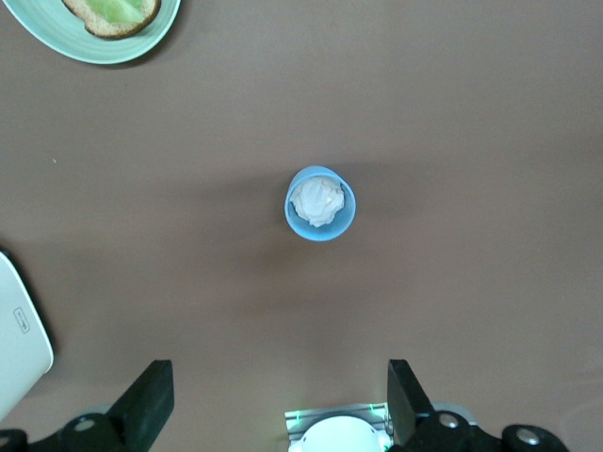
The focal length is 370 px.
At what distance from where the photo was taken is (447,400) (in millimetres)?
658

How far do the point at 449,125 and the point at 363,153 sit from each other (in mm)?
120

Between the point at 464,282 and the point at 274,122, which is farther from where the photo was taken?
the point at 464,282

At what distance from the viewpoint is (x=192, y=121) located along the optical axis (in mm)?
463

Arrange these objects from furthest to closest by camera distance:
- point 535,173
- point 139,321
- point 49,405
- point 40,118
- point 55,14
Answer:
point 49,405
point 139,321
point 535,173
point 40,118
point 55,14

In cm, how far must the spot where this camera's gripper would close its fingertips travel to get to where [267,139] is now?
36.3

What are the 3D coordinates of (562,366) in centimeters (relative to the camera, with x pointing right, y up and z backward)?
(45.9, -24.4, -64.5)

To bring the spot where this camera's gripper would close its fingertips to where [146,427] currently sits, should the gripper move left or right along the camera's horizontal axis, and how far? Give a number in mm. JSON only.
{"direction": "left", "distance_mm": 44}

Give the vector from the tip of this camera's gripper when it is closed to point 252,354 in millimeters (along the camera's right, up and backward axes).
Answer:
(-74, -142, -433)

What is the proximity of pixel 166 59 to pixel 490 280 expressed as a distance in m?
0.557

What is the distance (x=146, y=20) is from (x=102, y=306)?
0.401 metres

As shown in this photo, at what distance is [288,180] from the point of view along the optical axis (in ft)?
1.631

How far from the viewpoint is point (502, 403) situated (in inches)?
26.35

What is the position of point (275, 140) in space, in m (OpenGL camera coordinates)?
(-0.038, 0.117, -0.478)

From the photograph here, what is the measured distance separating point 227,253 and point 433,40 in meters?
0.390

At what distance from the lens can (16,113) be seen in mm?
447

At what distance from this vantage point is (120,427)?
0.368 ft

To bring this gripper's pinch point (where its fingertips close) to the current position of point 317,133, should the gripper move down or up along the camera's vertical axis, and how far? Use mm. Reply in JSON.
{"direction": "up", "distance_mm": 189}

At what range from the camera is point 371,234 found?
53.2 cm

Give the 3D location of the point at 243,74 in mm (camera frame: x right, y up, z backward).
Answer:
(-75, 191, -447)

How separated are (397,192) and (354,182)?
0.206 ft

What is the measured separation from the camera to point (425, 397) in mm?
119

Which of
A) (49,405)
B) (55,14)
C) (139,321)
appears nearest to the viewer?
(55,14)

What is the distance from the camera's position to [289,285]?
21.83 inches

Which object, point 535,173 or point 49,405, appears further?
point 49,405

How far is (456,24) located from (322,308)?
426mm

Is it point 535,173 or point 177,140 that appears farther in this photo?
point 535,173
